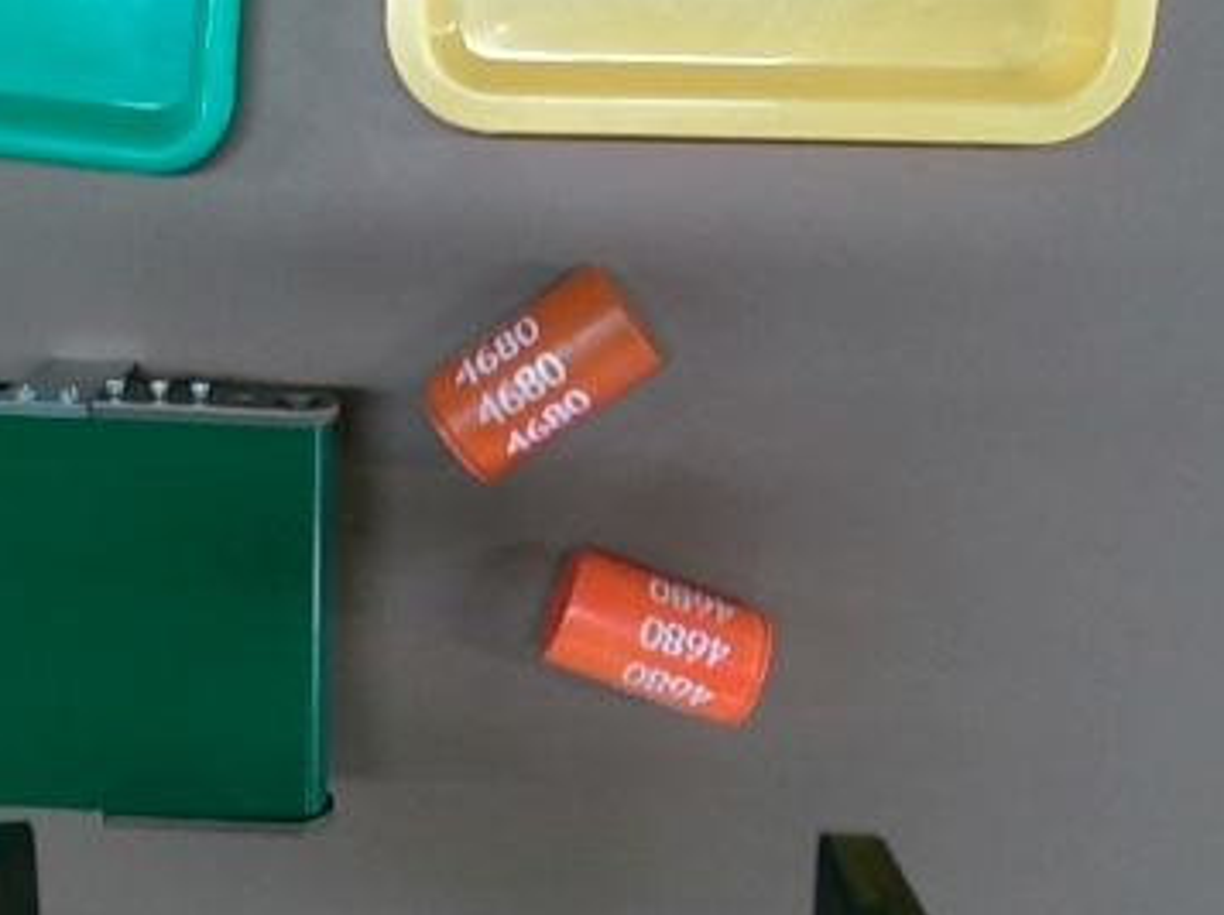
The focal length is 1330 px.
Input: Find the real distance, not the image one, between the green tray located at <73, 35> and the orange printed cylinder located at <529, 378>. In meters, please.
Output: 0.208 meters.
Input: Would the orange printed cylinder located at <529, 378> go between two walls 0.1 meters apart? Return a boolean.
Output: True
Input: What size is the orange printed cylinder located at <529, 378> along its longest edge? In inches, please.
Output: 3.2 inches.
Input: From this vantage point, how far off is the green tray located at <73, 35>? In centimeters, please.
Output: 48.2 centimeters.
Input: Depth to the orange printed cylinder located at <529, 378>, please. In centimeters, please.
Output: 48.2 centimeters.
